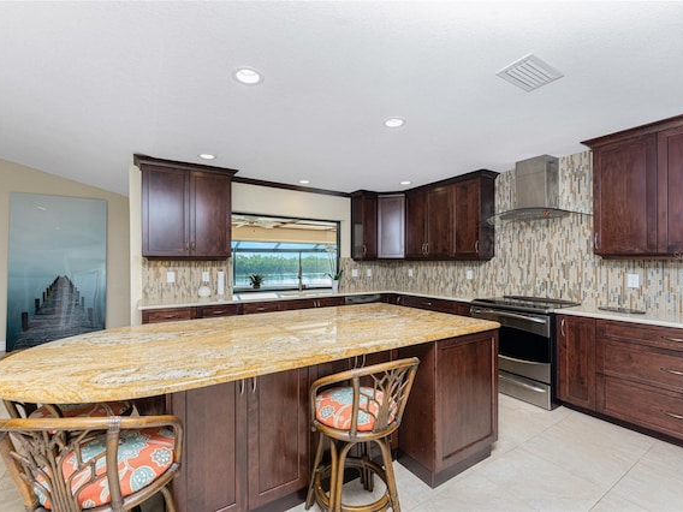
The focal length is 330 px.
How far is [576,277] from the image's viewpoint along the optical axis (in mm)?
3445

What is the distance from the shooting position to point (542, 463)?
2.22m

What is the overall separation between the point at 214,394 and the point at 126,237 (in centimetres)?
527

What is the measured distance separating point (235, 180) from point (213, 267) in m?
1.14

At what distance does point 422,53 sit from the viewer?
171 centimetres

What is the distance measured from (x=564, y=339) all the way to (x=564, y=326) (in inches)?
4.6

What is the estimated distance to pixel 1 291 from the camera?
4.75 m

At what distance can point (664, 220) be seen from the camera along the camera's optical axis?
8.84ft

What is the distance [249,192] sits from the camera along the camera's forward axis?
14.3 feet

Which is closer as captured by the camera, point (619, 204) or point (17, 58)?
point (17, 58)

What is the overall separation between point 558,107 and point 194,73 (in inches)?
94.6

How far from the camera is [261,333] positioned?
1819mm

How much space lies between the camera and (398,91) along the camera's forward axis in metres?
2.11

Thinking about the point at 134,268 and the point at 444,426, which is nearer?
the point at 444,426

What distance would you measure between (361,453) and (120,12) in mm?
2558

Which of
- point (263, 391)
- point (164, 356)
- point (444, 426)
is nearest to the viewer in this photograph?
point (164, 356)

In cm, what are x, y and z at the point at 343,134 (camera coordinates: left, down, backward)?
(-1, -104, -282)

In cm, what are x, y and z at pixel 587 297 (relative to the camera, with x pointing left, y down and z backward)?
(-243, 41, -336)

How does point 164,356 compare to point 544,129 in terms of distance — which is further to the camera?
point 544,129

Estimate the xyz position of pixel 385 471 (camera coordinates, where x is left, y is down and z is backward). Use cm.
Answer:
(-21, 105, -162)

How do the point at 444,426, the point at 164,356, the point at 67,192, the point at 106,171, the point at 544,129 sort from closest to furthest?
the point at 164,356 < the point at 444,426 < the point at 544,129 < the point at 106,171 < the point at 67,192

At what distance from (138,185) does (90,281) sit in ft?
9.41

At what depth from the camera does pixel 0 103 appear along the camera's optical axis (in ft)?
8.04
